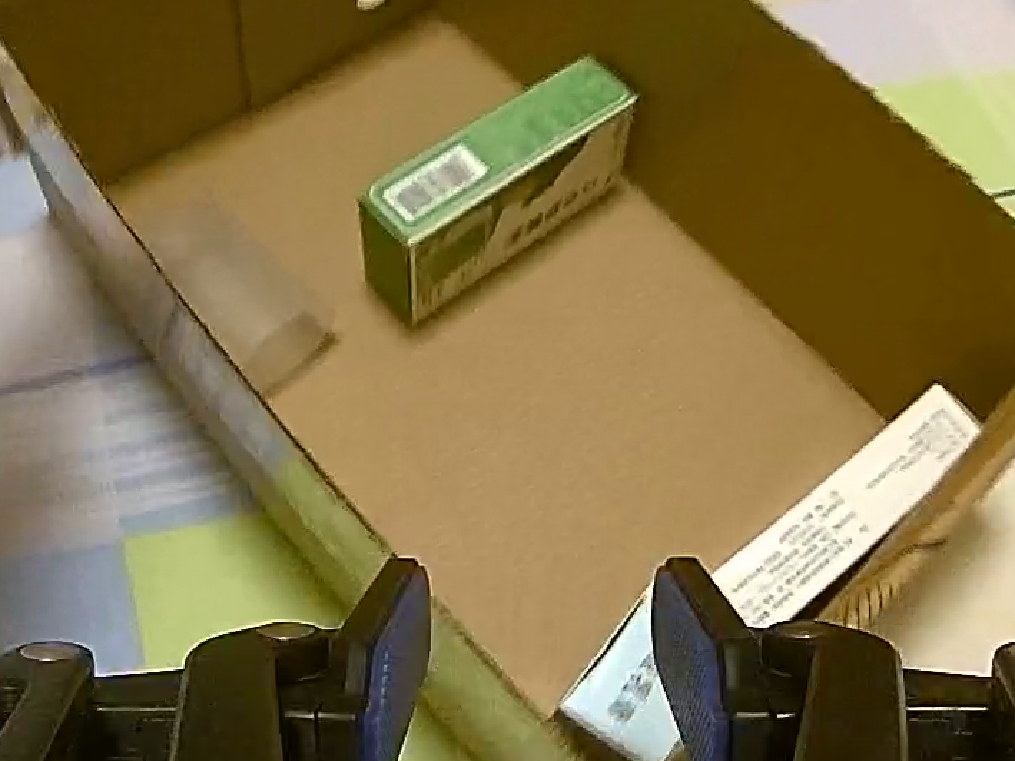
Tell me how long the green box seen at (463, 206) is, end to end.
A) 24.9 centimeters B) 50.0 centimeters C) 12.4 centimeters
-> C) 12.4 centimeters
Work out how far the green box seen at (463, 206) is from the camera's viewpoint.
A) 23.6 centimeters B) 61.8 centimeters C) 38.1 centimeters
-> C) 38.1 centimeters
Where along the depth axis is the cardboard box seen at (630, 399), counting from the camera?
A) 64.7 centimeters B) 41.0 centimeters C) 16.5 centimeters D) 26.0 centimeters
-> B) 41.0 centimeters
